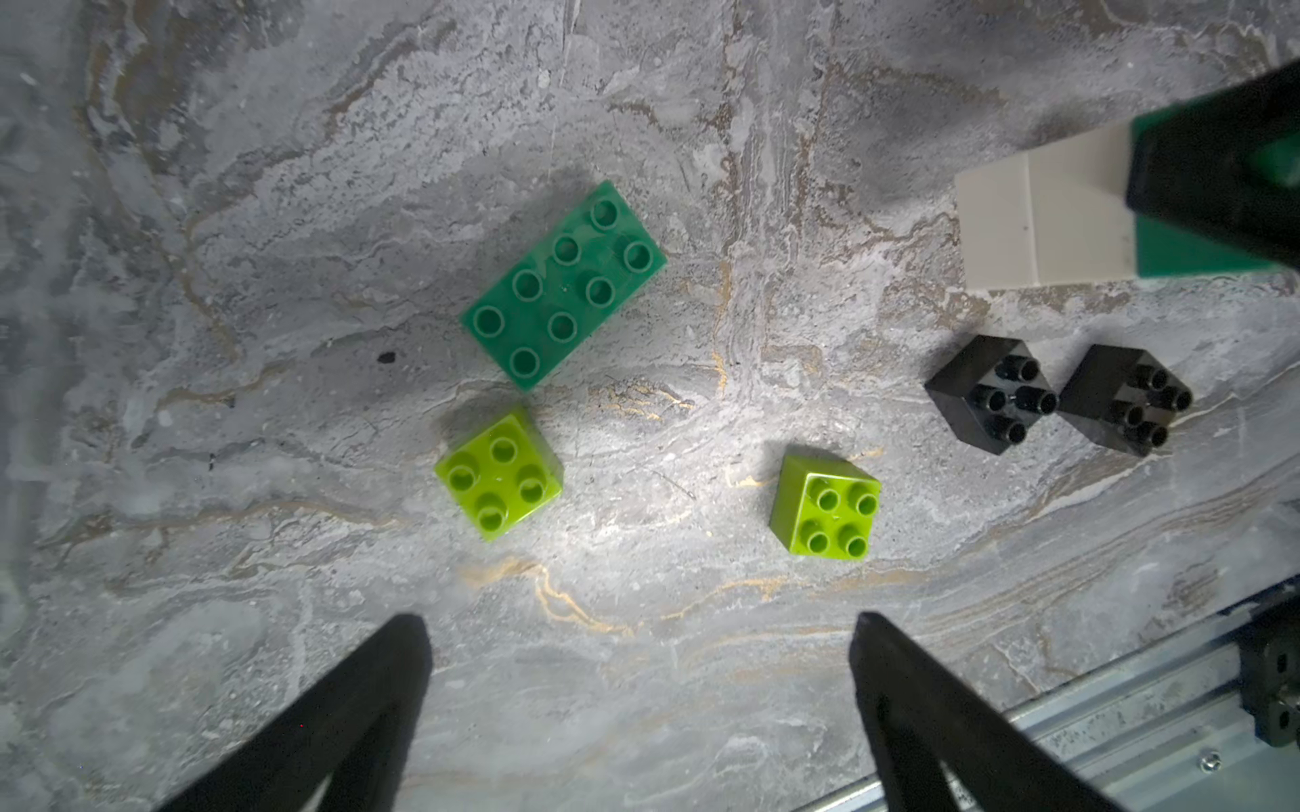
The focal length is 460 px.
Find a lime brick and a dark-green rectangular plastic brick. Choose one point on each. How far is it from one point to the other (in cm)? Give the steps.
Lime brick: pixel (503, 475), depth ≈ 15.0 cm
Dark-green rectangular plastic brick: pixel (598, 258), depth ≈ 14.4 cm
Difference across the image ≈ 7.2 cm
Depth difference = 15.0 - 14.4 = 0.6 cm
Distance = sqrt(difference across the image^2 + depth difference^2) = sqrt(7.2^2 + 0.6^2) = 7.2 cm
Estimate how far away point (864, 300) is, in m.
0.178
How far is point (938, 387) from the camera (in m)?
0.183
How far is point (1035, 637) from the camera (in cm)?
22.0
